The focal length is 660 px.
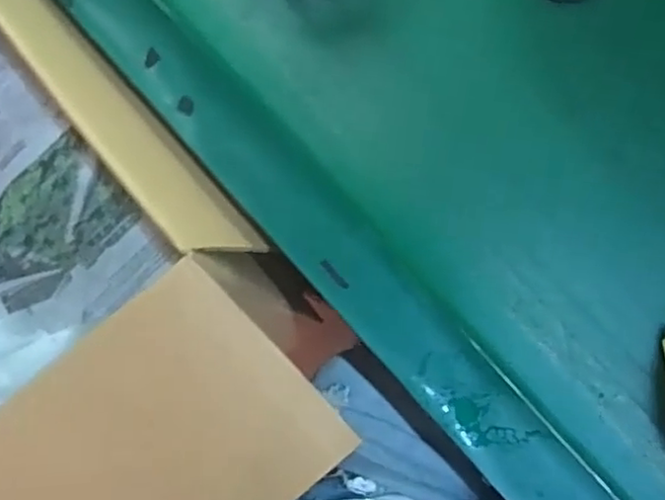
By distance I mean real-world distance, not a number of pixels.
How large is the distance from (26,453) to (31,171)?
0.268 meters

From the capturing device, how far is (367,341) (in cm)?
44.4

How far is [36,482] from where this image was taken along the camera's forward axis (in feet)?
1.387

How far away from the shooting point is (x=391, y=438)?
1.696 ft

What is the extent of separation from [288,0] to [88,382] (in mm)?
306

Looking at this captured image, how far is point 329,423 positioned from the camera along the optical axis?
459 mm

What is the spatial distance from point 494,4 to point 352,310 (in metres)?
0.247

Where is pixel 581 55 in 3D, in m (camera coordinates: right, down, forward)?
(0.181, -0.136, 0.466)

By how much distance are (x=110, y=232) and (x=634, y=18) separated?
1.444ft

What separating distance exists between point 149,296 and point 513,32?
31.4 cm

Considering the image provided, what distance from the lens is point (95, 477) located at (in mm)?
429

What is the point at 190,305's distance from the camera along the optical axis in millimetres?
422

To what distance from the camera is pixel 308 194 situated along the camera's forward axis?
48.0 centimetres

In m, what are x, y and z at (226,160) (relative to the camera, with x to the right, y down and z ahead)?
(-0.070, -0.060, 0.488)

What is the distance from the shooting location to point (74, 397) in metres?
0.423

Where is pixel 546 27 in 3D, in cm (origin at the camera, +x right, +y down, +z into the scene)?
(15.8, -15.9, 47.8)

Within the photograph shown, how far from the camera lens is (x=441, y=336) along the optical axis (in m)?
0.442
